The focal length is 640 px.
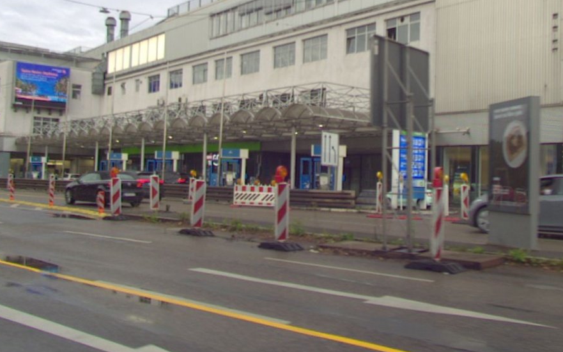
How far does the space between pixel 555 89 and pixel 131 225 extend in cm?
2311

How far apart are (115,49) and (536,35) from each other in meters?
54.0

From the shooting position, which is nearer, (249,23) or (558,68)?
(558,68)

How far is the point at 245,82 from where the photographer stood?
52.3 m

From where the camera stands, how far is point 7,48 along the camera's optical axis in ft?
258

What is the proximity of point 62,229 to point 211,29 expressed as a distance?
4521 centimetres

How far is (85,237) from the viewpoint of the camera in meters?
12.7

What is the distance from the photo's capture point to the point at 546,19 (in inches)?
1218

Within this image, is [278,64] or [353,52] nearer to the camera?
[353,52]

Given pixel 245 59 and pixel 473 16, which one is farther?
pixel 245 59

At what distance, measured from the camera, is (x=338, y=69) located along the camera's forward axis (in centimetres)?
4333

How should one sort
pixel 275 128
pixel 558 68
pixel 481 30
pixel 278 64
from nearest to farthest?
pixel 558 68 < pixel 481 30 < pixel 275 128 < pixel 278 64

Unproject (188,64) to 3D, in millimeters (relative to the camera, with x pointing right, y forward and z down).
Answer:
(-8751, 59942, -10264)

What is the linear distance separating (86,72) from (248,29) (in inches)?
1226

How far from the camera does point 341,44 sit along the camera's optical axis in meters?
43.2

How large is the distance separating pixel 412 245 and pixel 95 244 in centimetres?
565

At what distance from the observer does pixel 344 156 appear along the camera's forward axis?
30.1 m

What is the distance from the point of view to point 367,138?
40.7 meters

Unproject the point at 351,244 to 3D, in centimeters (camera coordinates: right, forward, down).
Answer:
(120, 1110, 115)

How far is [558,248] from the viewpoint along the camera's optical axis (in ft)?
37.2

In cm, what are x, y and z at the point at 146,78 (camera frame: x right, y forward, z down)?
(-1431, 6731, -1012)

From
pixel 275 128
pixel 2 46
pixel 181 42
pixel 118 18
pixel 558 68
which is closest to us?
pixel 558 68

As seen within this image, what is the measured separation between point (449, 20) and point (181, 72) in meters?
31.9
